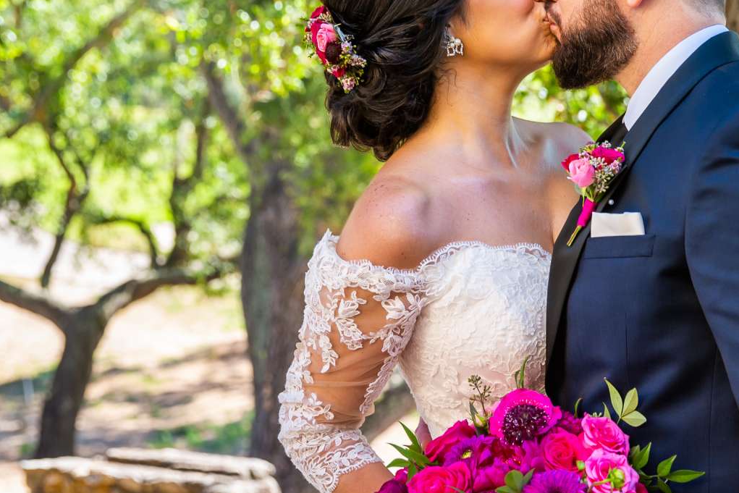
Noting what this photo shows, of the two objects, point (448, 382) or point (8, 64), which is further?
point (8, 64)

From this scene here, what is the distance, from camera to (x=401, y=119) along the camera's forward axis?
2.88m

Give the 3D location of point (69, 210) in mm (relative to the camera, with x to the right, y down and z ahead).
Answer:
(-3269, -400, 15332)

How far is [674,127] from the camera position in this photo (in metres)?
2.07

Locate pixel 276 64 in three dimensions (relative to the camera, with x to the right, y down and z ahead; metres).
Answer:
(-0.46, -0.91, 6.89)

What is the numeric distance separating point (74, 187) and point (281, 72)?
8.44 metres

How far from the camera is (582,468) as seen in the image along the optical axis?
197cm

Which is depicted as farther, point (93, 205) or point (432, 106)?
point (93, 205)

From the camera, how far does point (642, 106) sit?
218 cm

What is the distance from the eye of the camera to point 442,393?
8.91 ft

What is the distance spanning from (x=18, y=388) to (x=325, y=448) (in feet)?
78.1

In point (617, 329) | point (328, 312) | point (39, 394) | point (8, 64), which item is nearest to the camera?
point (617, 329)

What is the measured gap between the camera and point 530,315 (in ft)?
8.46

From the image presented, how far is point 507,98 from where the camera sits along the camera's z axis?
2857 millimetres

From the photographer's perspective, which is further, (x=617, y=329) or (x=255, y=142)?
(x=255, y=142)

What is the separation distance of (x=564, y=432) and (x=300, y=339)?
0.89 meters

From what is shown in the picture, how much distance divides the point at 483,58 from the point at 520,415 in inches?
37.9

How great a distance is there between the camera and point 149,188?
1609cm

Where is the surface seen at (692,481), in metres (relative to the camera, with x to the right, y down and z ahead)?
(0.50, 0.36, 2.05)

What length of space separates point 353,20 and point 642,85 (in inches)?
34.0

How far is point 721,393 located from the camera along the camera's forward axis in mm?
2031

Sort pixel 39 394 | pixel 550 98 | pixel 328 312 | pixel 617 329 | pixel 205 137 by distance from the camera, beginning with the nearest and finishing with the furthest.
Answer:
pixel 617 329, pixel 328 312, pixel 550 98, pixel 205 137, pixel 39 394

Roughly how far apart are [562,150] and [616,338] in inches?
38.7
